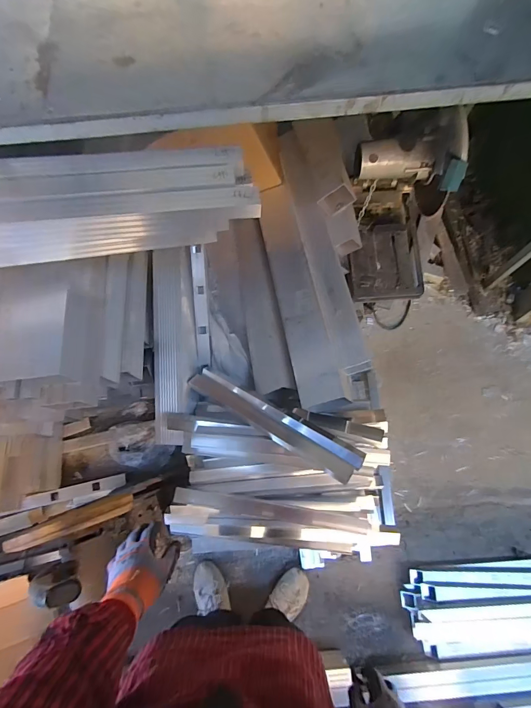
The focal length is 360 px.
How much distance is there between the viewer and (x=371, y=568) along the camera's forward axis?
112.5 centimetres

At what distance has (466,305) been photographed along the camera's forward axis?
138.2cm

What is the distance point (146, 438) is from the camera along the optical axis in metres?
1.267

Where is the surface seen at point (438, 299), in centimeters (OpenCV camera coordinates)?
(68.8, -21.6, 141.6)

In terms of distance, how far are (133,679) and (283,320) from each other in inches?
31.26

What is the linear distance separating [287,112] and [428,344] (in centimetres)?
100.0

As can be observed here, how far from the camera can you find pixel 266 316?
3.525 ft

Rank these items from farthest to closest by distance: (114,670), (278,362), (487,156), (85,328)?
(487,156), (278,362), (85,328), (114,670)

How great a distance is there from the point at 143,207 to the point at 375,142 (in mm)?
728

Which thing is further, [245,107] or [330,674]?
[330,674]

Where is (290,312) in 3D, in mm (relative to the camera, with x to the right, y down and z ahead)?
(73, -119, 1026)

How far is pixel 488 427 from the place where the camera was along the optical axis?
4.175 ft

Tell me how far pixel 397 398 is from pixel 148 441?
90.5 centimetres

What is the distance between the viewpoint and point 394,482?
4.053 ft

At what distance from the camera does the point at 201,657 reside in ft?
1.818

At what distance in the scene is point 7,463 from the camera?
1.017 meters

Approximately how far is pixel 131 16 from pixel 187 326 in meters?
0.695

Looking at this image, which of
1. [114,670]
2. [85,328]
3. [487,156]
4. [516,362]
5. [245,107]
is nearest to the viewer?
[114,670]

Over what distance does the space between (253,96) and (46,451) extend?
113.0 centimetres

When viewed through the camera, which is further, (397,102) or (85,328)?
(85,328)

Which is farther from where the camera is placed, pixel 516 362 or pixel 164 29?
pixel 516 362

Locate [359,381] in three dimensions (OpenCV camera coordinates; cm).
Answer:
(34.1, 9.9, 129.6)

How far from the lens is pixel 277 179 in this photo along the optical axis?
1122mm
